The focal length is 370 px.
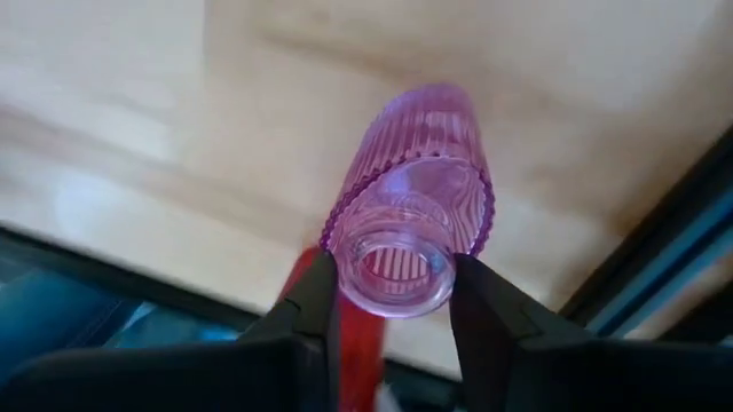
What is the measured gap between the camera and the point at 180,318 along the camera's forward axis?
26.3 centimetres

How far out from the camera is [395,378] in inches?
9.80

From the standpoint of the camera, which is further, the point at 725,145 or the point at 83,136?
the point at 83,136

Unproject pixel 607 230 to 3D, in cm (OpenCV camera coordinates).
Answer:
(11.4, 1.3, 17.3)

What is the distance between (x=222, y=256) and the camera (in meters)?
0.227

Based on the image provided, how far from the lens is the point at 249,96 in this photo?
0.166m

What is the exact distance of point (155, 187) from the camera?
8.07 inches

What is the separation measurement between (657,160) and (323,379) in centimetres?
16.8

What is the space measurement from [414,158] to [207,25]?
108mm

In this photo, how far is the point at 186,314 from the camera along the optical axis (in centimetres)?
26.0

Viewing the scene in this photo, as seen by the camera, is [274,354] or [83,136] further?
[83,136]

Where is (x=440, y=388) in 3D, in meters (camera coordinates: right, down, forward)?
(0.052, 0.126, 0.252)

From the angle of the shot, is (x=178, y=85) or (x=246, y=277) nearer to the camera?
(x=178, y=85)

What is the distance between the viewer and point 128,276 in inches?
9.98

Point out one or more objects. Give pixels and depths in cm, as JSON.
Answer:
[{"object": "ribbed pink vase", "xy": [418, 195], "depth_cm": 10.6}]

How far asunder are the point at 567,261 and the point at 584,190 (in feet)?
0.138

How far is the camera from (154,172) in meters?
0.199

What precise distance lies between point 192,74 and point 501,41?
13.0cm
